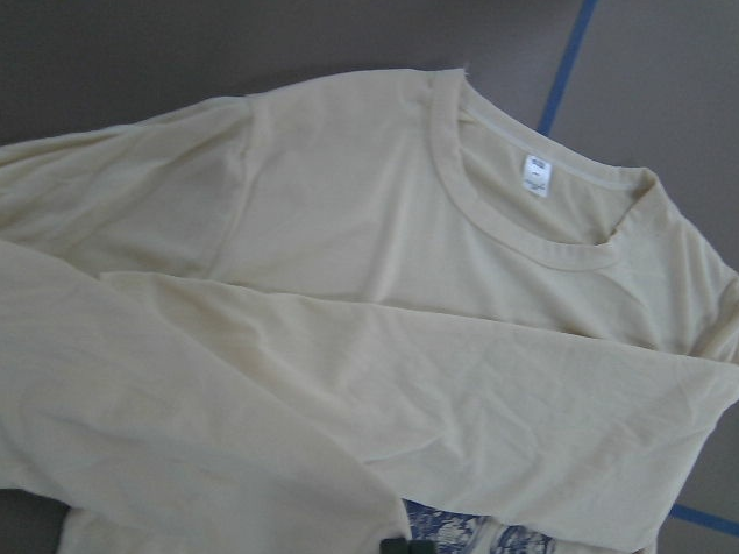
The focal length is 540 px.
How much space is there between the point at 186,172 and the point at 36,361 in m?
0.12

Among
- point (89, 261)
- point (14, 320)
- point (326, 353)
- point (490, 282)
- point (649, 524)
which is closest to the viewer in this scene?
point (14, 320)

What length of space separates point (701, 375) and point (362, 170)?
28.8 centimetres

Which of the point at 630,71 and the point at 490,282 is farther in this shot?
the point at 630,71

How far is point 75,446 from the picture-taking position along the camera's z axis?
0.750 feet

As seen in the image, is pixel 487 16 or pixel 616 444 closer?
pixel 487 16

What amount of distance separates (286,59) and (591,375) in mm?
286

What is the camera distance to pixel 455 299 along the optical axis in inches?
13.53

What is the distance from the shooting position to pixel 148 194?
288mm

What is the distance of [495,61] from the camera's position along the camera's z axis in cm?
35.7

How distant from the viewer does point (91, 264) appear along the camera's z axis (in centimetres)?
27.9

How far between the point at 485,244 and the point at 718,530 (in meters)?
0.30

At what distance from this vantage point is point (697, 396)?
391 mm

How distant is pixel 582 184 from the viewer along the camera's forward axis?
378 mm

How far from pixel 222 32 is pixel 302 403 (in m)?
0.21

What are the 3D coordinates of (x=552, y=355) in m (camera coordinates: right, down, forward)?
(0.123, 0.053, 0.365)

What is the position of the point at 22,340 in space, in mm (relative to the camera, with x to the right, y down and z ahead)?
(-144, 26, 225)

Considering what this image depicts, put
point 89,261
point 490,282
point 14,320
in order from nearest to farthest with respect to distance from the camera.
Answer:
1. point 14,320
2. point 89,261
3. point 490,282

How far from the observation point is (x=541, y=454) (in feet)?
1.18

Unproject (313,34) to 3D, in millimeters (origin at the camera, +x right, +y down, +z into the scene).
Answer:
(-33, -142, 318)

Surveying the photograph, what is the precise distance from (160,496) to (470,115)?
27.9 cm

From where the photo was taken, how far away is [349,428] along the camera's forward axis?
0.31 m

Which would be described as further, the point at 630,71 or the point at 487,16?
the point at 630,71
